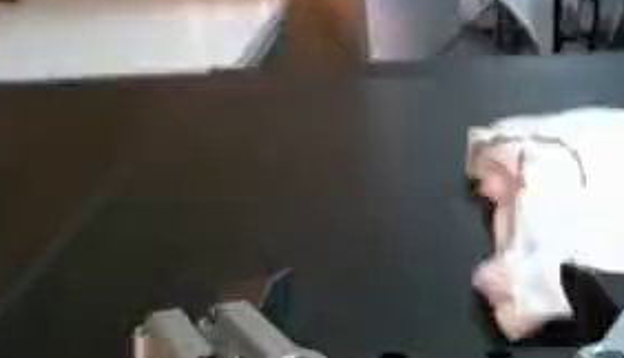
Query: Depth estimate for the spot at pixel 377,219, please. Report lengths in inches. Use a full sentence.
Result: The estimated depth of the spot at pixel 377,219 from the camera is 18.9 in.
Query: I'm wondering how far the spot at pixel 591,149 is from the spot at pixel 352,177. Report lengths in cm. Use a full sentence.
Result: Measured in 3D, the distance from the spot at pixel 352,177 to the spot at pixel 591,149 is 17.6 cm.
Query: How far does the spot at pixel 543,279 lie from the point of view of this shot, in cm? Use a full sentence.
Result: The spot at pixel 543,279 has a depth from the camera of 35.9 cm.
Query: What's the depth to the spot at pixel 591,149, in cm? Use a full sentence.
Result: The camera sees the spot at pixel 591,149 at a depth of 44.6 cm.
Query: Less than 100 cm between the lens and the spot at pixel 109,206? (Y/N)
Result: Y
